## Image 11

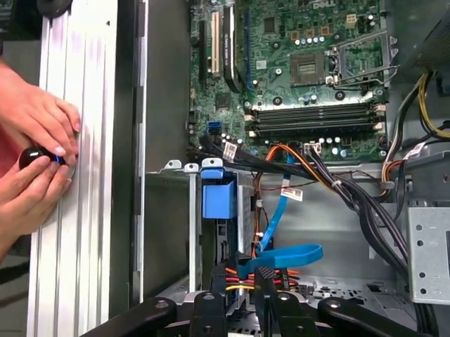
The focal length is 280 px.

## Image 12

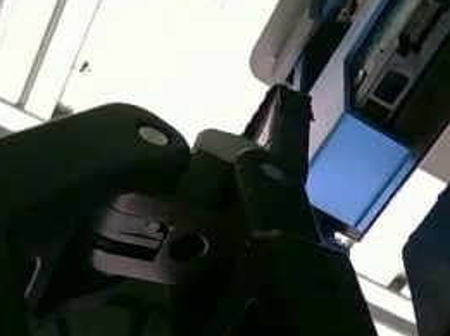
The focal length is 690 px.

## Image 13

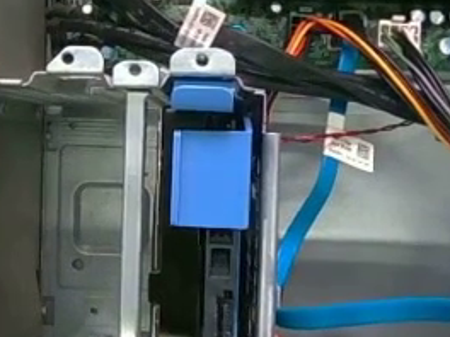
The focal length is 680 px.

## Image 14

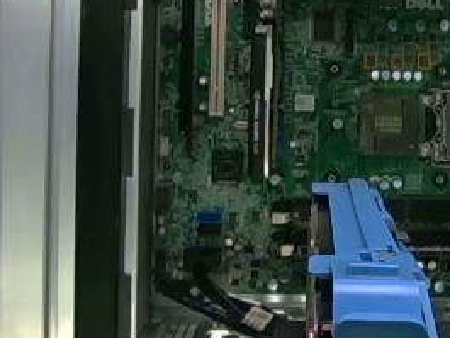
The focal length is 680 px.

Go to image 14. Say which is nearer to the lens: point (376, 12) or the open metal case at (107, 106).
The open metal case at (107, 106)

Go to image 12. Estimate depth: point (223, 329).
0.096 m

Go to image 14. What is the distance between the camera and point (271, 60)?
0.389 m

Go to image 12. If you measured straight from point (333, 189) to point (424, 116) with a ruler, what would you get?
0.029 m

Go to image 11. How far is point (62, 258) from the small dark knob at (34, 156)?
0.170 m

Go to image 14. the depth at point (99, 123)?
0.313 m

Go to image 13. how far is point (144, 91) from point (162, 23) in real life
0.084 m

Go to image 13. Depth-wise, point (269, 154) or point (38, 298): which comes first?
Point (269, 154)

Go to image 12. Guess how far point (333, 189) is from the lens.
0.169 m

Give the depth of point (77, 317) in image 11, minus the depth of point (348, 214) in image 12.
0.263 m

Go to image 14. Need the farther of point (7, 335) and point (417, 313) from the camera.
Point (7, 335)

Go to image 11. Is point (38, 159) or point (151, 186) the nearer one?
Point (151, 186)

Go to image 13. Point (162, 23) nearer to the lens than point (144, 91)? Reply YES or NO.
NO

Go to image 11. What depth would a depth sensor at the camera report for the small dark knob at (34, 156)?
0.414 m

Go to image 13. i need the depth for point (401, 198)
0.349 m

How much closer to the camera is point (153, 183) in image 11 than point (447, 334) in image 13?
0.061 m

